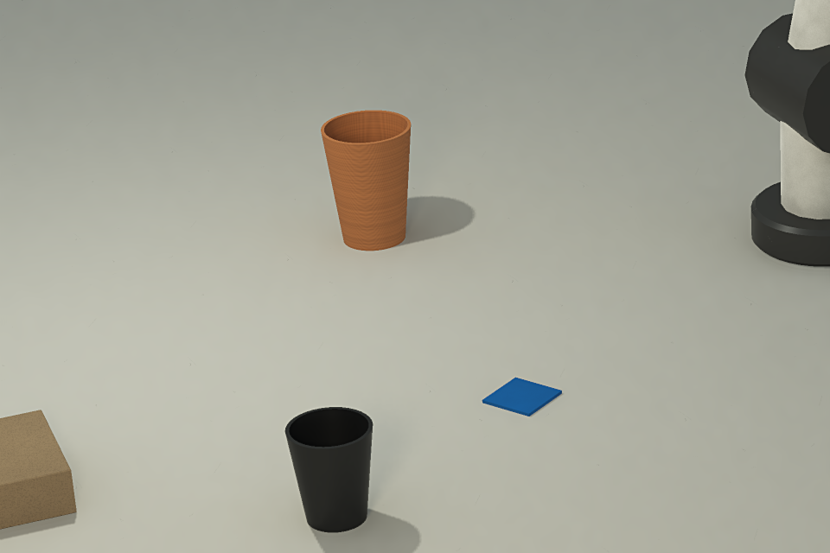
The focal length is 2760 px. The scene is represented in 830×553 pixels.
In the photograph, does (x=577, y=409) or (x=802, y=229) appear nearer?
(x=577, y=409)

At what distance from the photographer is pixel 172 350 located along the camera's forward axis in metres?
2.339

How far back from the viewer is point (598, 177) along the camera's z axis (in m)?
2.616

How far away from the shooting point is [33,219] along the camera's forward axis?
2.612 m

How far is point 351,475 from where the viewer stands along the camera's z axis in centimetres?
202.1

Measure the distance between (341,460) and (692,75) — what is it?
96.2cm

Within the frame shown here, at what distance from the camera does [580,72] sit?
113.06 inches

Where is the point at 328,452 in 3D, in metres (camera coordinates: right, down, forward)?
(-0.063, 0.128, 2.004)

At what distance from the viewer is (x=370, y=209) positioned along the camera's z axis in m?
2.475

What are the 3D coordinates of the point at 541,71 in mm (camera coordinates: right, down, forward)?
(132, -215, 2881)

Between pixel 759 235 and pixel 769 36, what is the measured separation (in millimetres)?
175

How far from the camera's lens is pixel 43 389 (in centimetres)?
228.8

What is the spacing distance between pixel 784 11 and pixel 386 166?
0.715 metres

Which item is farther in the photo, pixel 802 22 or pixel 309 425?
pixel 802 22

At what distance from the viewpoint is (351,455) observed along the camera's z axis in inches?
79.21

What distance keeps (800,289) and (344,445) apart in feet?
1.767

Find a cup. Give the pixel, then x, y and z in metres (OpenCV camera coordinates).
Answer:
(369,175), at (-0.040, -0.090, 2.457)
